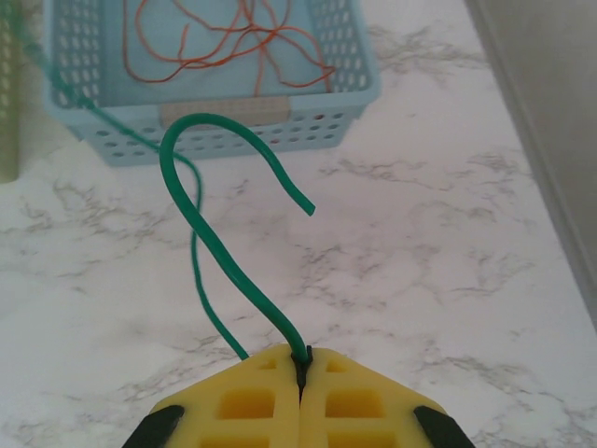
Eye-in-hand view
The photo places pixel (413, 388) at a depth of 26.6 centimetres.
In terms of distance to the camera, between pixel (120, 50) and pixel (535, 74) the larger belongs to pixel (535, 74).
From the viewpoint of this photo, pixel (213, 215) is 28.9 centimetres away.
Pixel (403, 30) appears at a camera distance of 38.0 centimetres.
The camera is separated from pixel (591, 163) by 35.2 centimetres.
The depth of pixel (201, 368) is 25.3 centimetres.
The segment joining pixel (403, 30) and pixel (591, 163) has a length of 22.7 centimetres.
